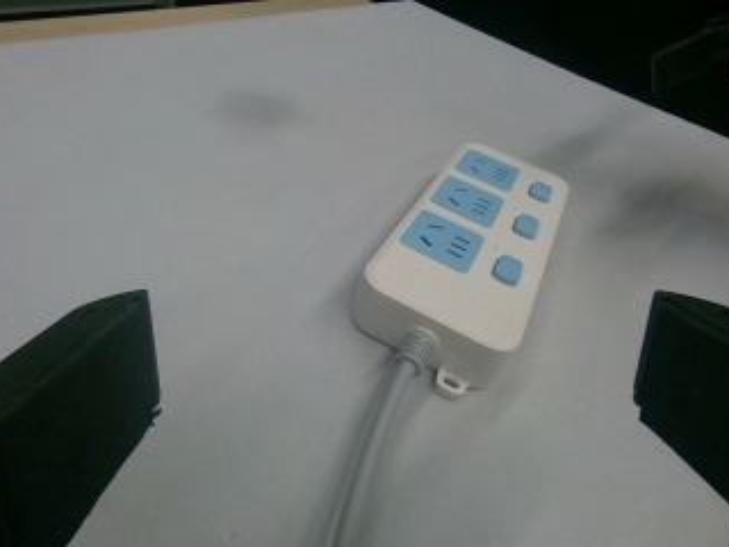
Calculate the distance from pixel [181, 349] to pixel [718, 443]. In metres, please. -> 0.180 metres
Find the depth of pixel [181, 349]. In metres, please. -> 0.200 metres
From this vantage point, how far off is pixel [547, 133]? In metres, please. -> 0.426 metres
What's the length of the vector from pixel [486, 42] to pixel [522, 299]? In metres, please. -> 0.454 metres
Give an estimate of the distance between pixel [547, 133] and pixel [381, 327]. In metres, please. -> 0.296 metres
